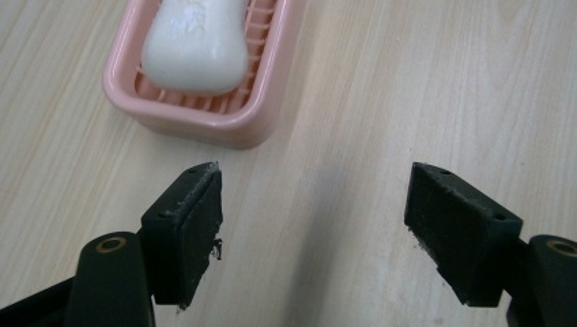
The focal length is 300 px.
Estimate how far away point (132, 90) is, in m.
0.154
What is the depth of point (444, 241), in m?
0.082
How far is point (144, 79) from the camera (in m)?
0.161
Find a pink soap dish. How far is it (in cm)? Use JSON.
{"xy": [229, 119], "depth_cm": 13.7}
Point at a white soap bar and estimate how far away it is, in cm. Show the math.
Pixel: (195, 53)
Opposite edges: (144, 47), (245, 47)
Size in the image = 245 - 144 = 101 px
True size ~ 4.5 cm
Depth = focal length * true size / size in the image = 300 * 4.5 / 101 = 13.4 cm
